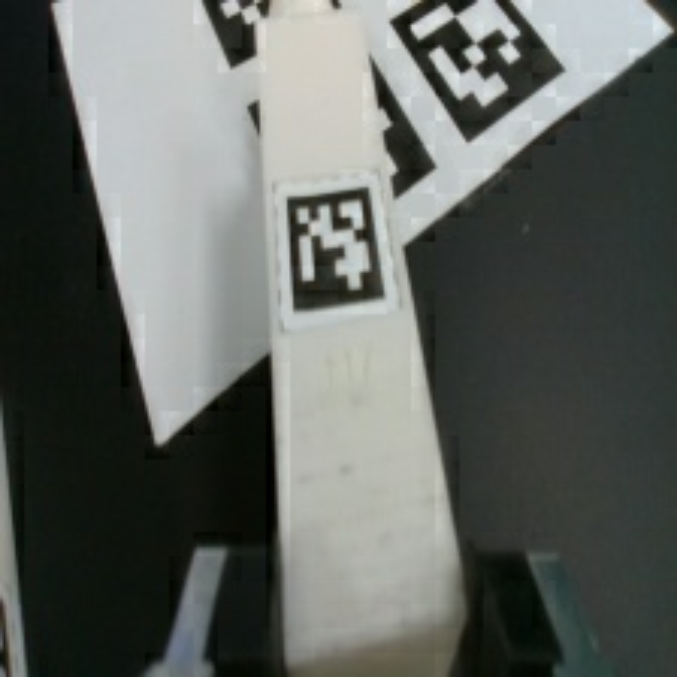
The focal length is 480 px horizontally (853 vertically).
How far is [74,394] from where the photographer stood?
0.418 feet

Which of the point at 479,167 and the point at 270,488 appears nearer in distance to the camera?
the point at 270,488

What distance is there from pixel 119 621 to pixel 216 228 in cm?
7.0

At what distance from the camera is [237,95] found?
17.3cm

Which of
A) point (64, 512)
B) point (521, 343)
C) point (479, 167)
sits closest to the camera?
point (64, 512)

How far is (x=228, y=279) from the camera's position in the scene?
14.2cm

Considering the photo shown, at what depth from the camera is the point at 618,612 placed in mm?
109

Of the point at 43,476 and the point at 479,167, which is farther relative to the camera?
the point at 479,167

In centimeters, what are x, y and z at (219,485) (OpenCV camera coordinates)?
(-3.1, 2.1, 11.9)

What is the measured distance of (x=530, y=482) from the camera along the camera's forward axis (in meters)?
0.12

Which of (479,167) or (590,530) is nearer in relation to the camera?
(590,530)

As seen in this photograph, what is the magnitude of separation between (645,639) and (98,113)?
0.18 metres

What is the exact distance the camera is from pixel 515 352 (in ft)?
0.44

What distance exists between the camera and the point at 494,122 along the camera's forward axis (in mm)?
170

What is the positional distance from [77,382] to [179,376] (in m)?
0.03

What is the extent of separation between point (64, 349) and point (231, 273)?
4.6cm

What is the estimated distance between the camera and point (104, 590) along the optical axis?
10.9 cm

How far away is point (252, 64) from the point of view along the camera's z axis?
17.9 centimetres

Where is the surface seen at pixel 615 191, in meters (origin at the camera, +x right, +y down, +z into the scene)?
(0.090, -0.026, 0.158)

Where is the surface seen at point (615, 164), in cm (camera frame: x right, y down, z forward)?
(9.2, -3.2, 16.3)

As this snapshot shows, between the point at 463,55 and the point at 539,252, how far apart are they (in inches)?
2.34

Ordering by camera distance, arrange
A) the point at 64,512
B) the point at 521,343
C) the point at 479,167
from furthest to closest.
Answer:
the point at 479,167 → the point at 521,343 → the point at 64,512

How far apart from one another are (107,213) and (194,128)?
0.03 m
